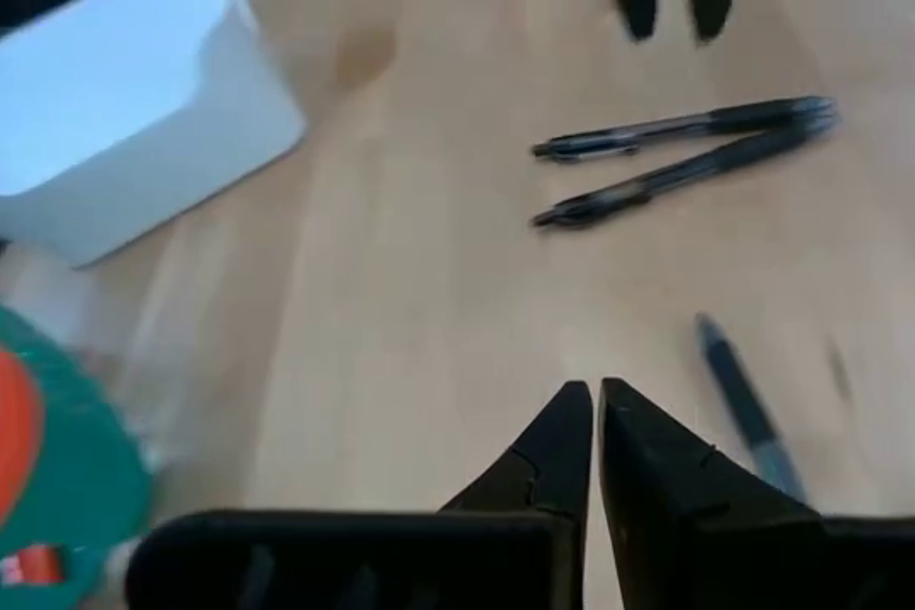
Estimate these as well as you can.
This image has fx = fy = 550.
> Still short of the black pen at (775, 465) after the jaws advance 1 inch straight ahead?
yes
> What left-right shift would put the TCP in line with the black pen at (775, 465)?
2.6 inches to the right
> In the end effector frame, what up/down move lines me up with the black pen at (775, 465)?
2.0 inches down
